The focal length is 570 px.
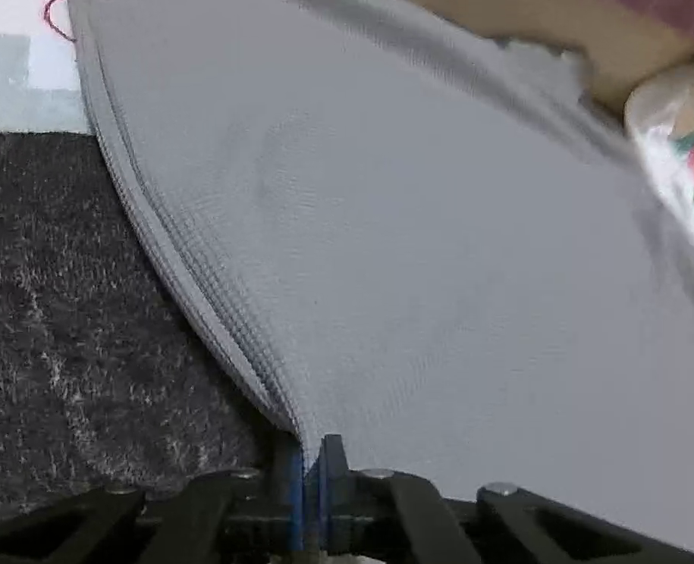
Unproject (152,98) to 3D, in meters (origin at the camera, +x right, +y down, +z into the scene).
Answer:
(-0.076, -0.074, 0.209)

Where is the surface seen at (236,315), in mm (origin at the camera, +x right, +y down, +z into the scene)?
(-35, 10, 175)

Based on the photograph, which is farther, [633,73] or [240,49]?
[633,73]

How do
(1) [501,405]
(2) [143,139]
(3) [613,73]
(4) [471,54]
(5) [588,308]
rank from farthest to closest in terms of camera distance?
(3) [613,73], (4) [471,54], (5) [588,308], (1) [501,405], (2) [143,139]

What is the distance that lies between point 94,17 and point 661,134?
2.082 feet

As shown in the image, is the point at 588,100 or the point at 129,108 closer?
the point at 129,108

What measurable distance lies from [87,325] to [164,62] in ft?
0.43

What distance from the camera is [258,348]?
174 mm

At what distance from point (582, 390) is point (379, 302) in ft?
0.42

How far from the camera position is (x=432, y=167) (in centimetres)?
29.2

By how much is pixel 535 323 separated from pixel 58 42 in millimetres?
258

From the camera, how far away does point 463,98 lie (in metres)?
0.35

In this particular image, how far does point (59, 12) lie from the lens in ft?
0.68

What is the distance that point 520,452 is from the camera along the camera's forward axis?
225 mm

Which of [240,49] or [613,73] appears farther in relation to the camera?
[613,73]

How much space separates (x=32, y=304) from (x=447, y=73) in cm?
30.3

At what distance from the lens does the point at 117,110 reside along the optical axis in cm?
19.5

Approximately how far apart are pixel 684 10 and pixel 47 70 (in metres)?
0.54

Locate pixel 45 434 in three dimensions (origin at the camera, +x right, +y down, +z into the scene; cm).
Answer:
(-7.8, 3.9, 12.8)

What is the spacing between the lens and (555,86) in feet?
1.55

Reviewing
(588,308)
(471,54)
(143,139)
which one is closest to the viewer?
(143,139)

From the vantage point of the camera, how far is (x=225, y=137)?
8.56 inches

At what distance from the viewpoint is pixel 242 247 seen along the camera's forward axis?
0.19 m
